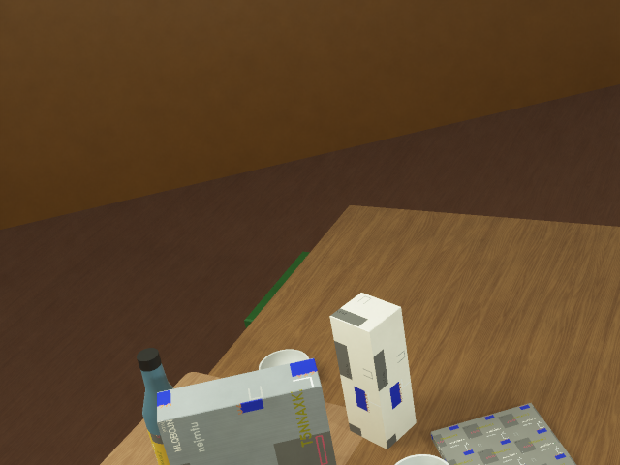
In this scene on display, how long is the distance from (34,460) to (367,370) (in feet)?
6.00

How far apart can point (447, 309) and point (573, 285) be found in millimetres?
228

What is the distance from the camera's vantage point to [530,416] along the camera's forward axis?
50.91 inches

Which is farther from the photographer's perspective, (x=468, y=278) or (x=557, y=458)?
(x=468, y=278)

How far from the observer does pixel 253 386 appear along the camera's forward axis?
1.02 metres

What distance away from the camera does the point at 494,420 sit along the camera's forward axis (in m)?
1.30

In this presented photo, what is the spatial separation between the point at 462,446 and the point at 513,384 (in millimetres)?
168

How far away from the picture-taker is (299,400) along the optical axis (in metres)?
1.01

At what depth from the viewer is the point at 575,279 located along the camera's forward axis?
1598 millimetres

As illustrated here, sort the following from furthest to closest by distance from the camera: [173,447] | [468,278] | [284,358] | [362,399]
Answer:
[468,278] → [284,358] → [362,399] → [173,447]

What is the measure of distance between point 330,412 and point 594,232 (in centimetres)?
67.9

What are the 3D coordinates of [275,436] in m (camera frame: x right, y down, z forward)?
(-0.040, 0.235, 1.028)

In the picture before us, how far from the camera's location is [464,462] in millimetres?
1234

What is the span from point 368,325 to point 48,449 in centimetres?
187.5

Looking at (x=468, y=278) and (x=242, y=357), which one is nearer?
(x=242, y=357)

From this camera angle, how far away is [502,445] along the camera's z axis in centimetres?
125.1

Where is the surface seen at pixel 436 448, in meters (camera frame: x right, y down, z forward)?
(0.182, 0.310, 1.285)

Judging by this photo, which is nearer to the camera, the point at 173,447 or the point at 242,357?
the point at 173,447

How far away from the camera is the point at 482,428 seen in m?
1.29

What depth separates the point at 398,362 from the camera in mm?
1264

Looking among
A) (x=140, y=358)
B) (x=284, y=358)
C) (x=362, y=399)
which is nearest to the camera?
(x=140, y=358)

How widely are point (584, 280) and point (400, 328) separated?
1.648ft

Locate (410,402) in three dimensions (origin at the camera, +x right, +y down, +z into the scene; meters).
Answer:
(0.147, 0.249, 1.310)
